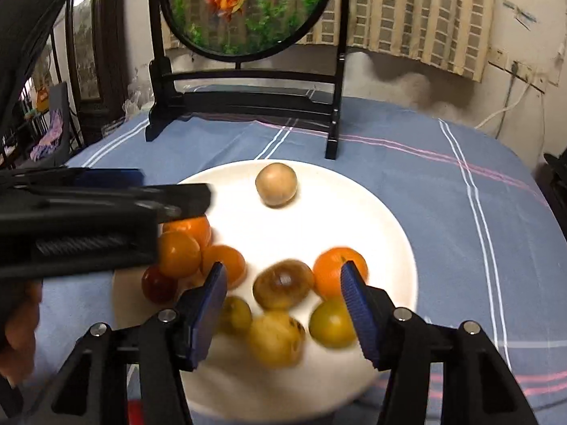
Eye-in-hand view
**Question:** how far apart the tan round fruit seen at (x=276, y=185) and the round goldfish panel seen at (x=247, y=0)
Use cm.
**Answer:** It's about 30.7 cm.

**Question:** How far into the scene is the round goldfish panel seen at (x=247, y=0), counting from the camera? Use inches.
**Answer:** I'd estimate 11.3 in.

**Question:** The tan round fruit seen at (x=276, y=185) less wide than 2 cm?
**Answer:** No.

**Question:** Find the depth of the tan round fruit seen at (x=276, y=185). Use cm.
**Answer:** The tan round fruit seen at (x=276, y=185) sits about 24.4 cm away.

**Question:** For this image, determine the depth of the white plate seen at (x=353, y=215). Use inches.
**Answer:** It's roughly 9.4 in from the lens.

